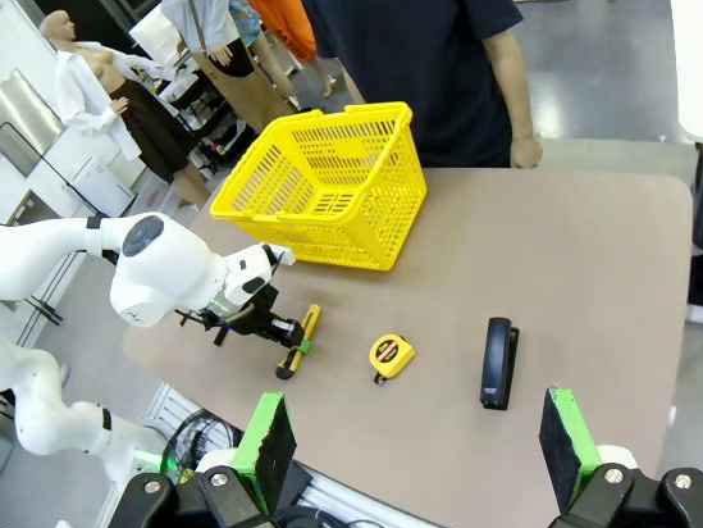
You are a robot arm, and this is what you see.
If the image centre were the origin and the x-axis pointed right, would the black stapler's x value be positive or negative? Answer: positive
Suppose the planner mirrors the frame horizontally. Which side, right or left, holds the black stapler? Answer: left
